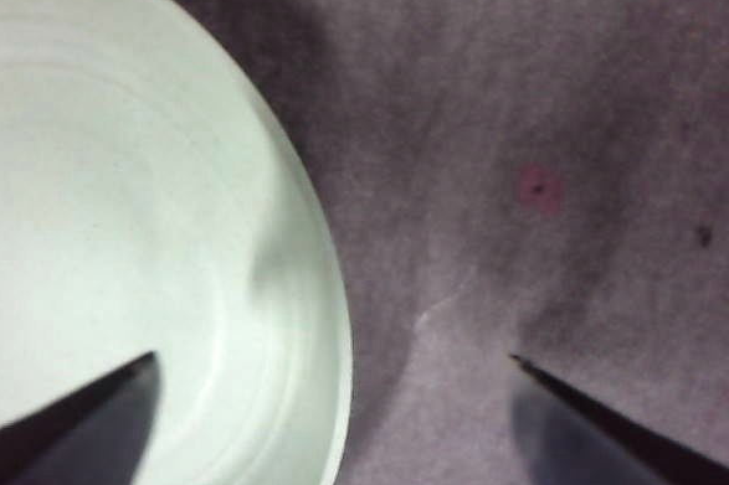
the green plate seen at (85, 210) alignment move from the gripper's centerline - left 8 centimetres / up 3 centimetres
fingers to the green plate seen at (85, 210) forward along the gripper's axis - 5 centimetres
